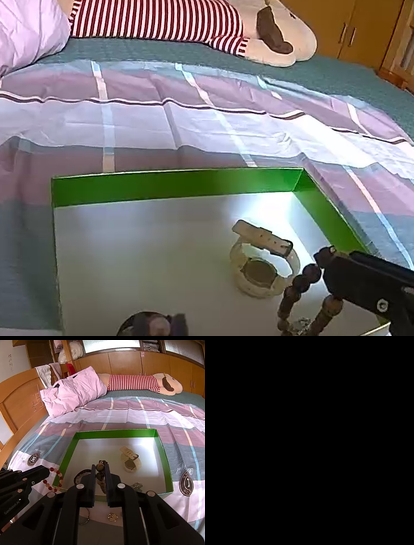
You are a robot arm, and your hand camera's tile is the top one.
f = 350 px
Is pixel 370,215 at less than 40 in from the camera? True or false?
True

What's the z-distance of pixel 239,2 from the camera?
105.9 cm

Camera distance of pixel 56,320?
24.1 cm

